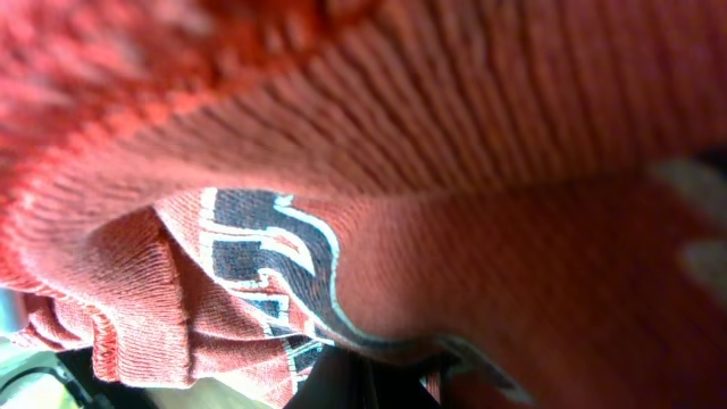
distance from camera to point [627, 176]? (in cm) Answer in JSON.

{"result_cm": 5.2}

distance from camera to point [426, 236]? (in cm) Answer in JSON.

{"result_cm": 6.2}

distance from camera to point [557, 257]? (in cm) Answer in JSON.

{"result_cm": 5.5}

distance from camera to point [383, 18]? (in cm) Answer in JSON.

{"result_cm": 4.7}

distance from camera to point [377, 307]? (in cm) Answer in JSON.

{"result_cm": 6.9}

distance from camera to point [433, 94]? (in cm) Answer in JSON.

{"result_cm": 5.1}

